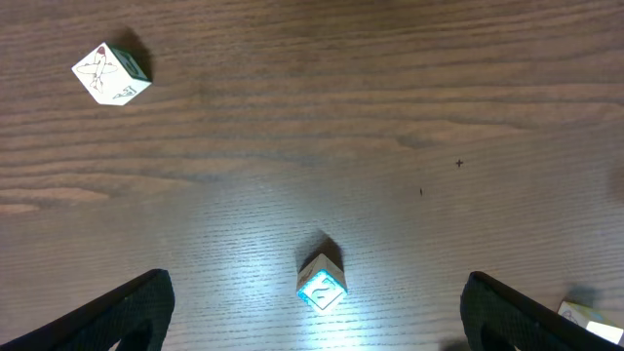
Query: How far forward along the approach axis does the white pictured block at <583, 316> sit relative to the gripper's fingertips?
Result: About 109 millimeters.
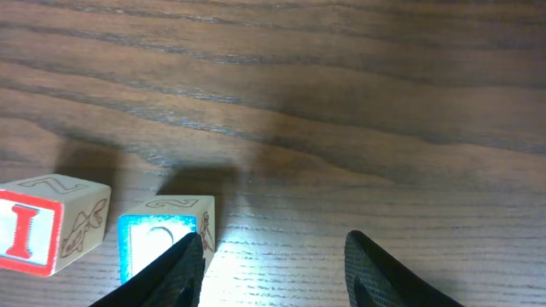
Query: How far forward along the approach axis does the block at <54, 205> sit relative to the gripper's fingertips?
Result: About 12 millimeters.
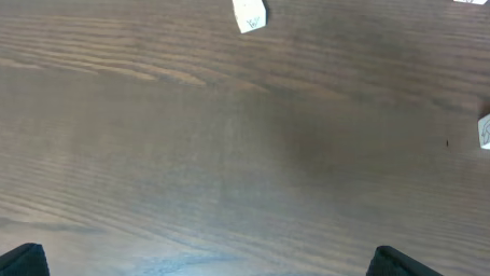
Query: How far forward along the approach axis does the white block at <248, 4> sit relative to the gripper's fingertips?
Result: About 350 millimeters.
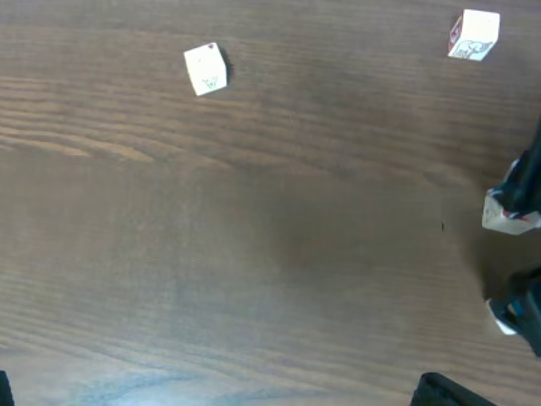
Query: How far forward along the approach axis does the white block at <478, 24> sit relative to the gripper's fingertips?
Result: About 353 millimeters.
